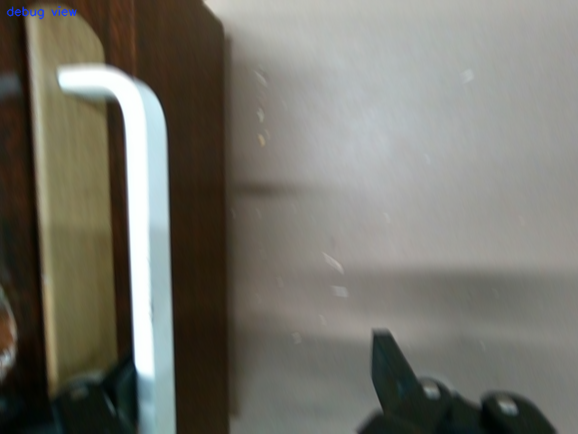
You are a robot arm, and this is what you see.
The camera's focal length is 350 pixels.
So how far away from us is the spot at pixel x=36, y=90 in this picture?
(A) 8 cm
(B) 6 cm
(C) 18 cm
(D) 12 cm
(D) 12 cm

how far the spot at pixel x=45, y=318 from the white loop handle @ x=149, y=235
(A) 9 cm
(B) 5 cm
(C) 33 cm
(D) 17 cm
(B) 5 cm

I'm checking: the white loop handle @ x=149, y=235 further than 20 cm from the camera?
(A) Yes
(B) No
(B) No

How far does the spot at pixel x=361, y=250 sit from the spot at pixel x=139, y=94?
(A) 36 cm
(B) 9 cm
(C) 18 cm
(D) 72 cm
(C) 18 cm

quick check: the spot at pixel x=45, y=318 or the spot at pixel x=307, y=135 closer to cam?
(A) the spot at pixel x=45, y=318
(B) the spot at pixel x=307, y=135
(A) the spot at pixel x=45, y=318

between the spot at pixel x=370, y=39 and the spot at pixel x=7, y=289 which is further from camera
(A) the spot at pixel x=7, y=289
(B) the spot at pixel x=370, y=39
(B) the spot at pixel x=370, y=39

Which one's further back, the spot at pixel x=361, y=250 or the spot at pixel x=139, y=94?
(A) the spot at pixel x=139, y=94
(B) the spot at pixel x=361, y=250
(B) the spot at pixel x=361, y=250

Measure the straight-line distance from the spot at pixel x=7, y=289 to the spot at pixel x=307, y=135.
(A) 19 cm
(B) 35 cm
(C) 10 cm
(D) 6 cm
(A) 19 cm

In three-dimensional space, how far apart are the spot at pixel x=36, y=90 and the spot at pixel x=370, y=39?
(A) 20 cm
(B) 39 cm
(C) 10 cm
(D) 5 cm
(A) 20 cm

